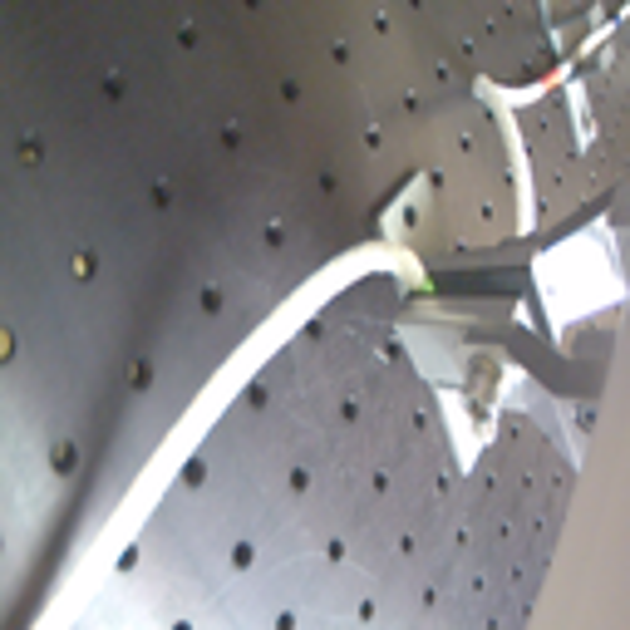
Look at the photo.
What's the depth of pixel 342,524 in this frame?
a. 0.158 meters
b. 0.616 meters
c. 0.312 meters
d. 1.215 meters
a

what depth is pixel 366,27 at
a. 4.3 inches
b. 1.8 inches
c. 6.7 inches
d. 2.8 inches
c

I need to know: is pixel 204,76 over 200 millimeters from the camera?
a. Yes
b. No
b

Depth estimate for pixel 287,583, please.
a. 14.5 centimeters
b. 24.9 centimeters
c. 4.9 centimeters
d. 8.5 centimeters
a

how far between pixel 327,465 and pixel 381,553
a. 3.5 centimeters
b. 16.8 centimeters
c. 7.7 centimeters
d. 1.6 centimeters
a

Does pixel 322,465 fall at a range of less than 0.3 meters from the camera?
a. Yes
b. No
a

